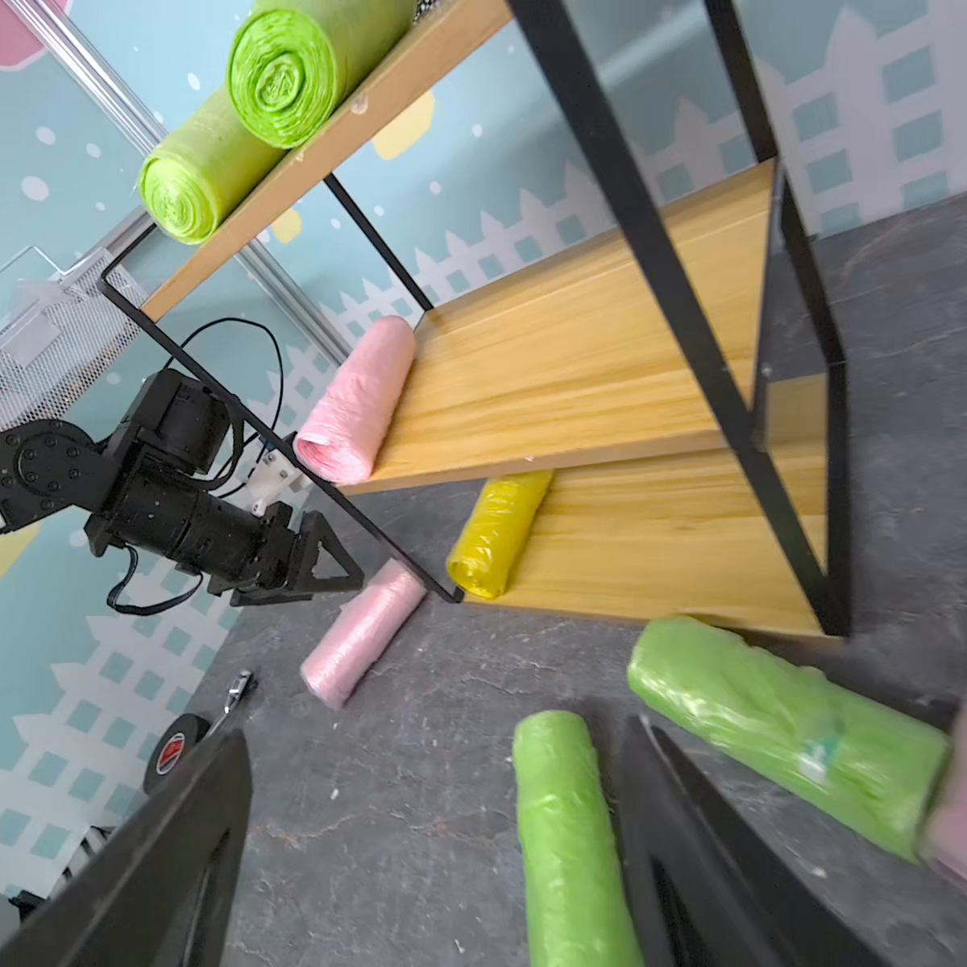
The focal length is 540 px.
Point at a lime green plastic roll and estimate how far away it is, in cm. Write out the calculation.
Location: (822, 740)
Edges: (764, 775), (817, 669)
Size in pixels = sqrt((817 - 764)**2 + (775 - 669)**2) = 119 px
Physical size ~ 5.6 cm
Distance = focal length * physical size / size in pixels = 540 * 5.6 / 119 = 25.4 cm
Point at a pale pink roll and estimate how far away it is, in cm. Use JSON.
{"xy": [338, 437], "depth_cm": 37.0}
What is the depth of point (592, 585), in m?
0.42
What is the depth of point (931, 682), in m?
0.27
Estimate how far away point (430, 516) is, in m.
0.63
